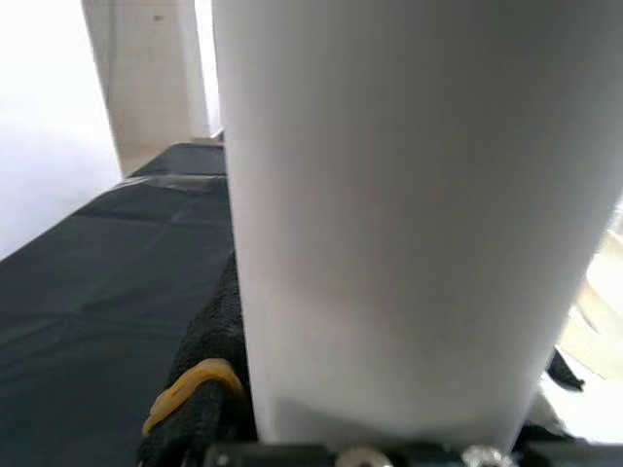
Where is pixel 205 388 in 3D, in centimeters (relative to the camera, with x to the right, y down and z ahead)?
(-1.8, 2.7, 6.8)

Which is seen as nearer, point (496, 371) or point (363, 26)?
point (363, 26)

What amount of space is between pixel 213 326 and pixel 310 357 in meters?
0.019

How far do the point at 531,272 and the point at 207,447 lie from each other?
5.7 cm

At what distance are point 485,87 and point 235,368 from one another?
0.186ft

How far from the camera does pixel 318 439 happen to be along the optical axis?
68 millimetres

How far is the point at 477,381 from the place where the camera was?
0.199ft

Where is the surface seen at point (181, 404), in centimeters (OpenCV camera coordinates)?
(-2.2, 3.0, 6.8)

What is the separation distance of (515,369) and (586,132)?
0.037m

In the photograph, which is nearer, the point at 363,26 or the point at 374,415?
the point at 363,26

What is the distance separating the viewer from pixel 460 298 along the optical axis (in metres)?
0.051

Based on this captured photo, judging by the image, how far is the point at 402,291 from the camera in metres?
0.051

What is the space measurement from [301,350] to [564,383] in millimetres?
47

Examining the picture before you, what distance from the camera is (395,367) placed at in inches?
2.30

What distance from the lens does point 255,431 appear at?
7.0cm

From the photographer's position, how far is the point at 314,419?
0.221ft

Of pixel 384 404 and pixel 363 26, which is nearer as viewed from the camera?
pixel 363 26

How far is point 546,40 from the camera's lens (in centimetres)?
3.8

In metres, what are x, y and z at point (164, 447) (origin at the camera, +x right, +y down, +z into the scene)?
(-0.025, 0.037, 0.066)

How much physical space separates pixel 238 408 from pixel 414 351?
33 mm

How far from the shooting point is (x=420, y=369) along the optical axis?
0.058 m
